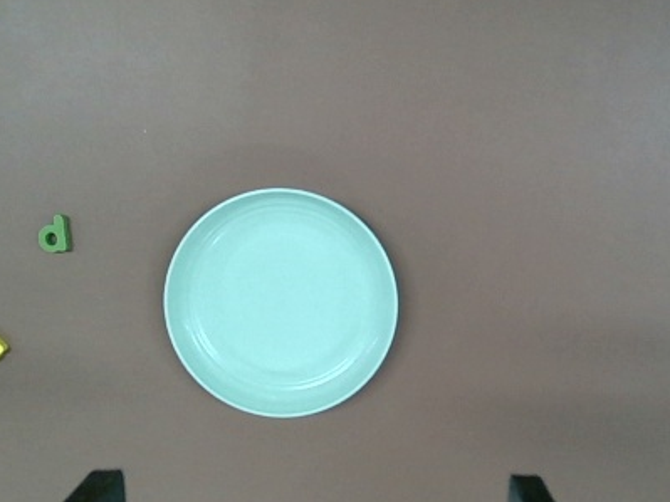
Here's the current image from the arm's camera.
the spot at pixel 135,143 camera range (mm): 568
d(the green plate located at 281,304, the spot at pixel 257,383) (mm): 74
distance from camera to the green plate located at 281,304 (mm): 575
